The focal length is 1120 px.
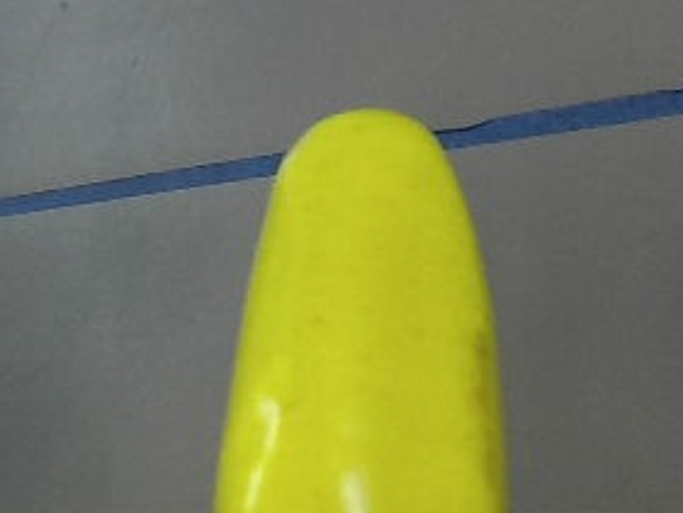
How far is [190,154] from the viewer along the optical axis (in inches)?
19.07

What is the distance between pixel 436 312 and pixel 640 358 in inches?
9.27

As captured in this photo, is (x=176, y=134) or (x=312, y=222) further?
(x=176, y=134)

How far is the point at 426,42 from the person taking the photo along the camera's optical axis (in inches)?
17.51

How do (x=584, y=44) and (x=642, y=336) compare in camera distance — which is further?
(x=584, y=44)

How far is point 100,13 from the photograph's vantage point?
55.3 cm

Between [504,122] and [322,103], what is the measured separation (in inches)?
3.20

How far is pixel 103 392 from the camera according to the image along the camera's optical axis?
1.495 ft

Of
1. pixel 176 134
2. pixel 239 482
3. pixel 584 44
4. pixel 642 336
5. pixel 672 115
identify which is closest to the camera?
pixel 239 482

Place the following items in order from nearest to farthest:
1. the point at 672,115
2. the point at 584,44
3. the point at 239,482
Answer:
the point at 239,482 → the point at 672,115 → the point at 584,44

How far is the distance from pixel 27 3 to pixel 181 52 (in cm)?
12.3

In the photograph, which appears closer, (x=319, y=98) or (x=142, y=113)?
(x=319, y=98)

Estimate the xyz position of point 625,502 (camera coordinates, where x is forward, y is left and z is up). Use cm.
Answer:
(33.7, -8.4, -7.3)

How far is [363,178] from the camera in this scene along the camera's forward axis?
148mm

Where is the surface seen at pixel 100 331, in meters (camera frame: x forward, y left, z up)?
(0.470, 0.102, -0.032)

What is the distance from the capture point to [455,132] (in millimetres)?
421

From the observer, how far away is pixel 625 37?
40.2 centimetres

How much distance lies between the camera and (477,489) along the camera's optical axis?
121 mm

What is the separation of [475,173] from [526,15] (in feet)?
0.21

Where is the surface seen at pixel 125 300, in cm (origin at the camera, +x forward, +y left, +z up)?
(47.1, 9.2, -1.8)

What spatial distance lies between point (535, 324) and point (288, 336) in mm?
253

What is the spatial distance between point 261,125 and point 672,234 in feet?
0.59

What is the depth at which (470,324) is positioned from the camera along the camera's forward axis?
0.14 meters
